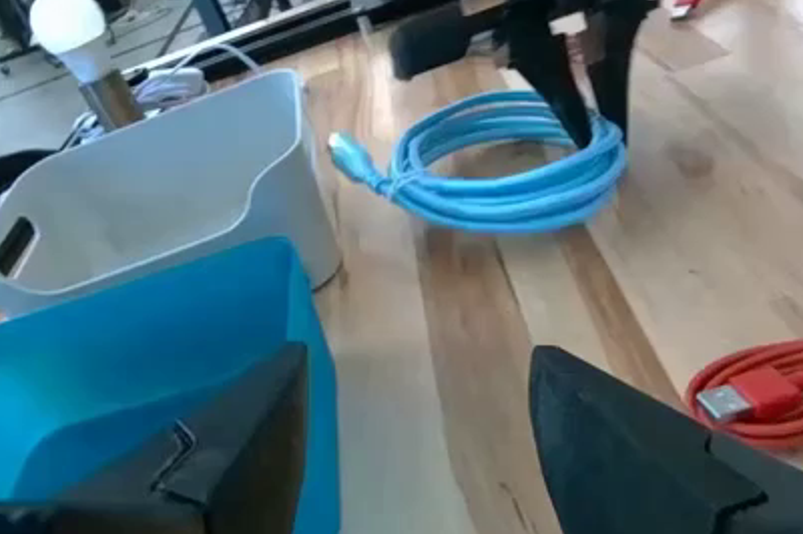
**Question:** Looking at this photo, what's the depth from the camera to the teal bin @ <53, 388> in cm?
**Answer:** ~33.0 cm

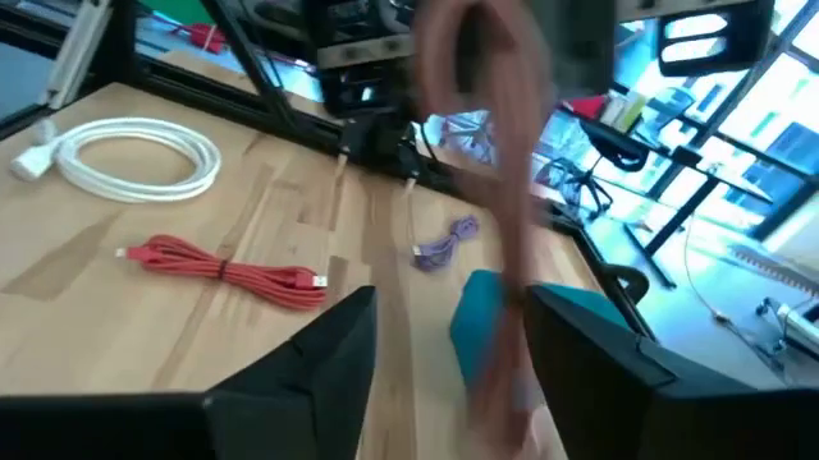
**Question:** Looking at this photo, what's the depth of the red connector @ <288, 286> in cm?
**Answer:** ~36.4 cm

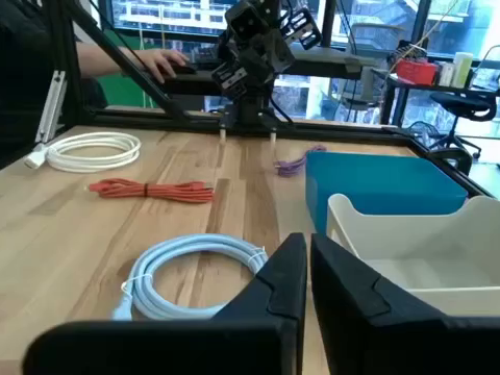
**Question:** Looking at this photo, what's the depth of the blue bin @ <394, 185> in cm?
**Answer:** ~40.9 cm

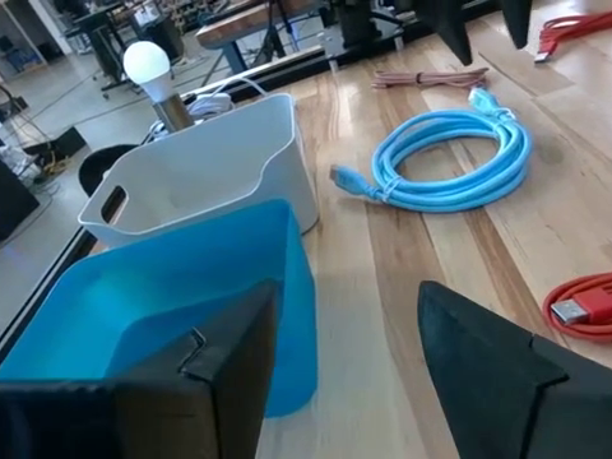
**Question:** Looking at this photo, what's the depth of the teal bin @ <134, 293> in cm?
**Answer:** ~33.5 cm

